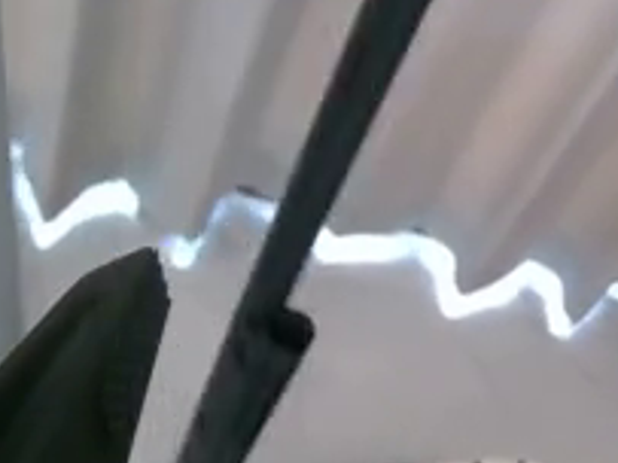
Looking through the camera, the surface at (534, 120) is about 1233 millimeters away.
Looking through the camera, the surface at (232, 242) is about 1379 millimeters away.
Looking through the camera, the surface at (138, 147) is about 1270 millimeters away.
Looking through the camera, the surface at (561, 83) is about 1170 millimeters away.
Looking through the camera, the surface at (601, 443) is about 1376 millimeters away.
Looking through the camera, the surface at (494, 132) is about 1282 millimeters away.
